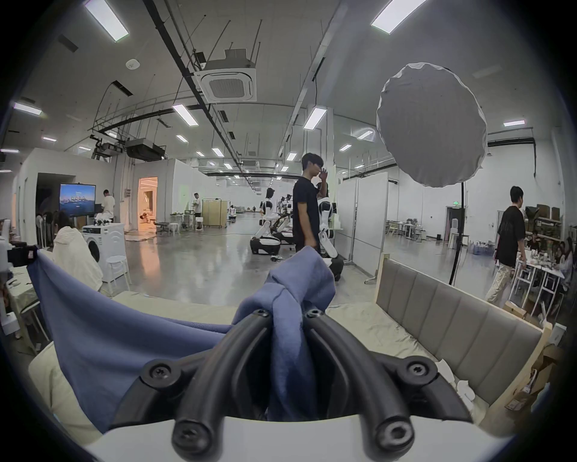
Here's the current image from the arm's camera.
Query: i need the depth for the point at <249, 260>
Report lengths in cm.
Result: 361.5 cm
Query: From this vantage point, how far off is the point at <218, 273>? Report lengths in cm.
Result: 275.4 cm
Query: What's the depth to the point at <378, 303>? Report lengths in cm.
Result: 107.5 cm
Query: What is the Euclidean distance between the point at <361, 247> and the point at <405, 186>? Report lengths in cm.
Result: 910.6 cm
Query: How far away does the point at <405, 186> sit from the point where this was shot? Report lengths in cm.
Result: 910.3 cm
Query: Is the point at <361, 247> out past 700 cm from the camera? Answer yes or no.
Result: No
